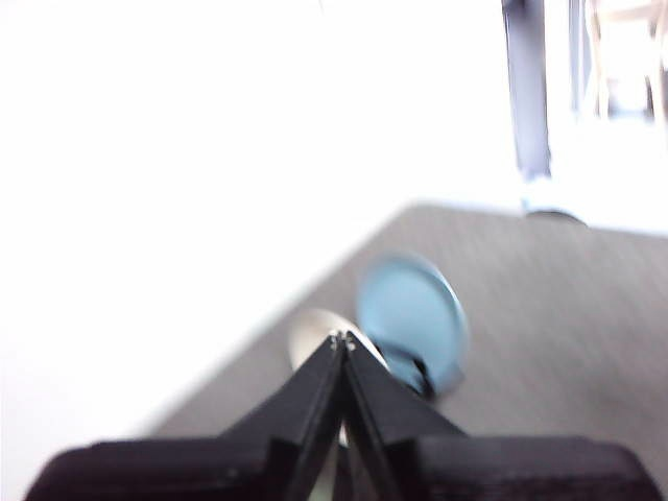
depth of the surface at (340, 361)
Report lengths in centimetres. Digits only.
11
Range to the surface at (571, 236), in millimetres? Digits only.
966
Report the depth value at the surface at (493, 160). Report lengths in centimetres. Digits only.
160
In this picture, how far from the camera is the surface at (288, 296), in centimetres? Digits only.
105
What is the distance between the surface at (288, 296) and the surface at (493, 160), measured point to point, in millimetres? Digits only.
929
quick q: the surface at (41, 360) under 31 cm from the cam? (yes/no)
No
